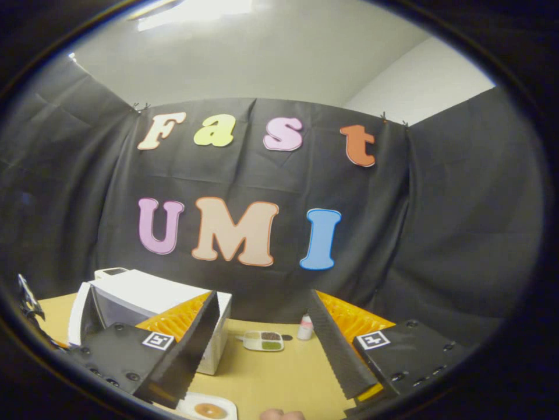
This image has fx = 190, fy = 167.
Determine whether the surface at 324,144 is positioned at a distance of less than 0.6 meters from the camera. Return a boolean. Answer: false
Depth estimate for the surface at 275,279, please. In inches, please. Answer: Looks like 29.7 inches.
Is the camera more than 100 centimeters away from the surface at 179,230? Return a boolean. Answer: false
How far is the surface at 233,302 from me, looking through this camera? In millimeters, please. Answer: Depth: 728 millimeters.
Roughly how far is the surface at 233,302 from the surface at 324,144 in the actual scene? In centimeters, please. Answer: Straight line: 94.0 centimeters.
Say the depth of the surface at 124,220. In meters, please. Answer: Its depth is about 0.731 meters.
